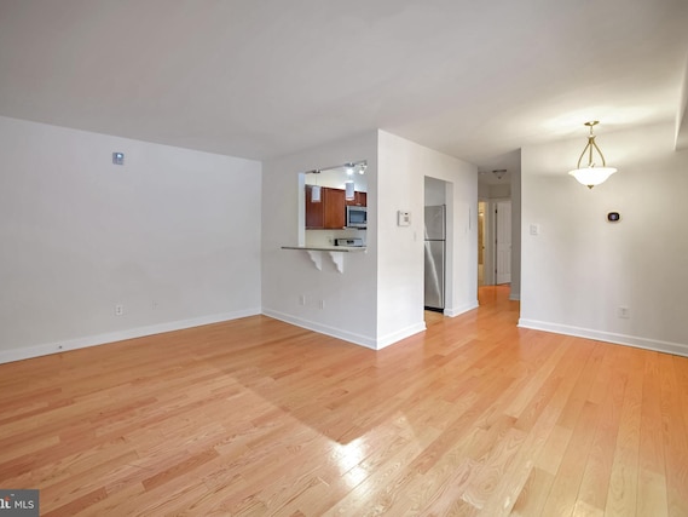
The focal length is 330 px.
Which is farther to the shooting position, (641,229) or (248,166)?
(248,166)

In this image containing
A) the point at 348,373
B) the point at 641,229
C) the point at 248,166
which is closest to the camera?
the point at 348,373

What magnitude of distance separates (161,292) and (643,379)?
529 cm

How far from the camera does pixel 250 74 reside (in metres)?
2.43

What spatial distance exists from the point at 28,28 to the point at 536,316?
18.0 feet

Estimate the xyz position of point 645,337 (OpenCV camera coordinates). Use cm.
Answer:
(333, 87, 368)

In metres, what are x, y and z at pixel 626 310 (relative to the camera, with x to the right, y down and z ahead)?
(3.22, 0.59, 3.79)

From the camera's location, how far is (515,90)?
2661mm

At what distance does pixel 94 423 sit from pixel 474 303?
17.7ft

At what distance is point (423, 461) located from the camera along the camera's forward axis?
72.5 inches

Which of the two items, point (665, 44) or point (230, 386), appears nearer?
point (665, 44)

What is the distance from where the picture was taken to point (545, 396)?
8.50 ft

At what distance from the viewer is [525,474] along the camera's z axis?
175cm

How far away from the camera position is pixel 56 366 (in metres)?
3.25

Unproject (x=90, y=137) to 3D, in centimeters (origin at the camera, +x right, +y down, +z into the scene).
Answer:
(-291, -139, 377)

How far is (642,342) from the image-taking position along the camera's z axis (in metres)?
3.69

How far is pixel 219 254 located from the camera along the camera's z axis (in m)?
4.96

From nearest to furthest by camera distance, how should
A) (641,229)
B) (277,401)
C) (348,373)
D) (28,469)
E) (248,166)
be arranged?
(28,469) → (277,401) → (348,373) → (641,229) → (248,166)

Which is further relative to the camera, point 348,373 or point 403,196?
point 403,196

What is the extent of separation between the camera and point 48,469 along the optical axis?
180cm

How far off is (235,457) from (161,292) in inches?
125

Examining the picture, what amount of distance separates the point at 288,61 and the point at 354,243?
4566 mm

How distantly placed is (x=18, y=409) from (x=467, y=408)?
130 inches
